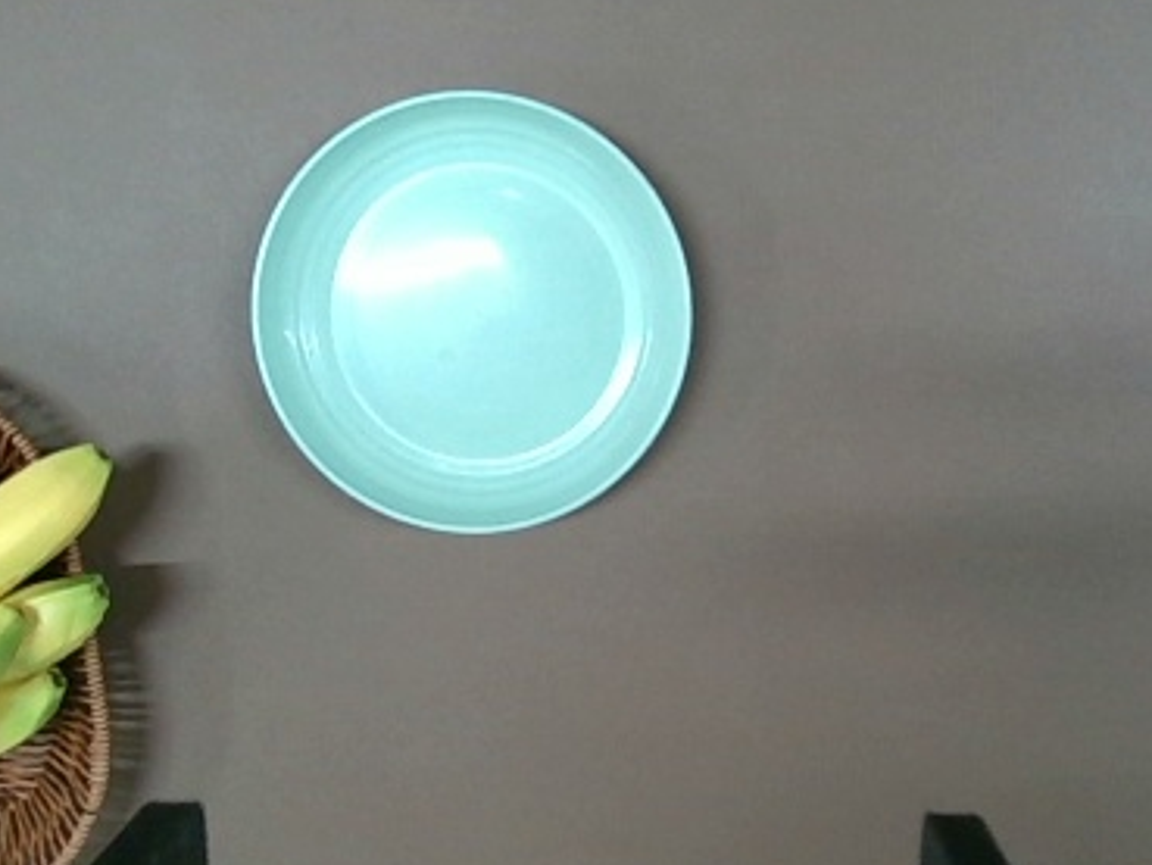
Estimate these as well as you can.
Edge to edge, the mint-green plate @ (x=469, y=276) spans 0.198 metres.
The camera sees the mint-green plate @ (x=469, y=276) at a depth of 0.561 metres.
